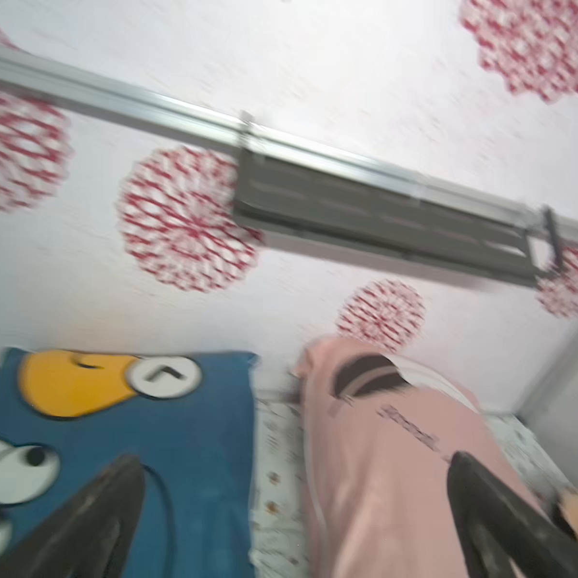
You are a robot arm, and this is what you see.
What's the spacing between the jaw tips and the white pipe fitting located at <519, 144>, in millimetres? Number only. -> Not in the image.
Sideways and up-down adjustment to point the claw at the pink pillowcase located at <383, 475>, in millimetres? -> right by 82, then down by 267
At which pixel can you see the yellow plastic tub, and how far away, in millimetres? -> No yellow plastic tub visible.
